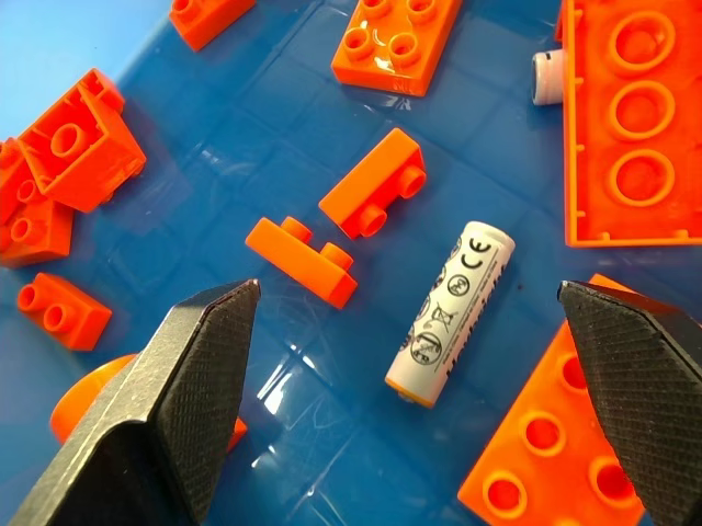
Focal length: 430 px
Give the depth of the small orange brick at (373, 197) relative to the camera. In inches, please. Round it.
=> 5in
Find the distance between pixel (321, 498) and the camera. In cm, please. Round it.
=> 12cm
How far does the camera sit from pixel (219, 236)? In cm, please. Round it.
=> 15cm
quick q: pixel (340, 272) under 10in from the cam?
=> yes
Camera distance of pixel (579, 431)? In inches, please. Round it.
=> 4in
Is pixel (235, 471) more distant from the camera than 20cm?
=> no
